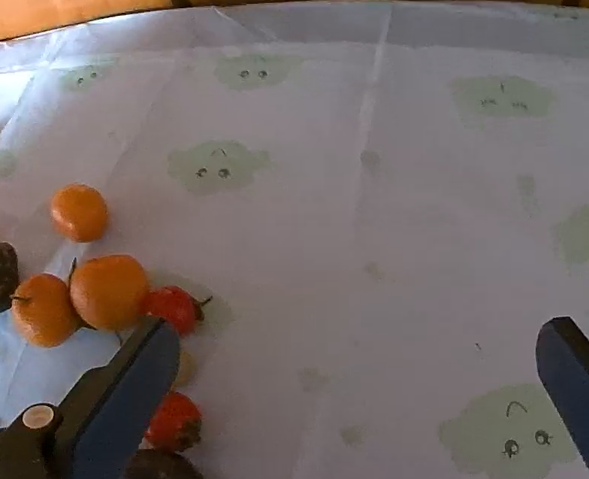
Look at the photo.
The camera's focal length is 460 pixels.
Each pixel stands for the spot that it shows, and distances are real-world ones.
Estimate the distance that separates the spot at 378,441 and the spot at 188,291.
12.0 centimetres
Along the viewing direction, how far away is the spot at 237,133?
29.1 centimetres
Please tell me the depth of the spot at 299,417 as seen from the camera.
19.1 centimetres
Is the spot at 416,73 less than 20 centimetres out from the lens? Answer yes or no.
no
what is distance of the spot at 188,291 to the camera
23.6 centimetres
